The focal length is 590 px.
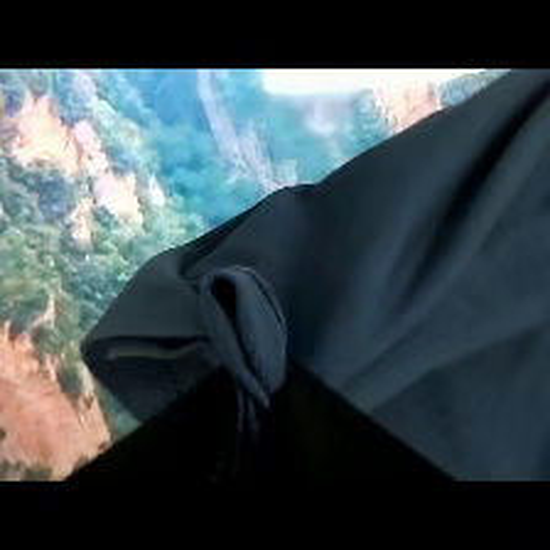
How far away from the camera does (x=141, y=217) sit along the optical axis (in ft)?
1.003

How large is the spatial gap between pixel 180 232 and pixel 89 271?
2.04 inches

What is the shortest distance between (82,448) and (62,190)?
0.141 meters

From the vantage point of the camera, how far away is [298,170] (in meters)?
0.309

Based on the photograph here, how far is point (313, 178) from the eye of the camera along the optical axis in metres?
0.310

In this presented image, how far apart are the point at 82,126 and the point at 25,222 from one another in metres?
0.057

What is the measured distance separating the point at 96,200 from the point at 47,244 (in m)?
0.034

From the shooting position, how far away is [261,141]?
30.4cm

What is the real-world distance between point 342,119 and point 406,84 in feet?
0.122

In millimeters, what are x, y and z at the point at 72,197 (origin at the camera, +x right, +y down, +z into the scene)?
(-94, -44, 301)

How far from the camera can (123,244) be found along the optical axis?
0.308 m

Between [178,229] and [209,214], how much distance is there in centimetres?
1.8

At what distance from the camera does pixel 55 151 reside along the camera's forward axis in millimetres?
296

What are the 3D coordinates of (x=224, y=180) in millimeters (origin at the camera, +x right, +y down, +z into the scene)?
(-16, -54, 306)

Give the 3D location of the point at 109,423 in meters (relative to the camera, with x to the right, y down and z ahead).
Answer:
(-0.081, 0.076, 0.324)

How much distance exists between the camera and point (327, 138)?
0.307m

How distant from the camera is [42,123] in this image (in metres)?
0.293

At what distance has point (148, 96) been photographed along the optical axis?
0.295 meters
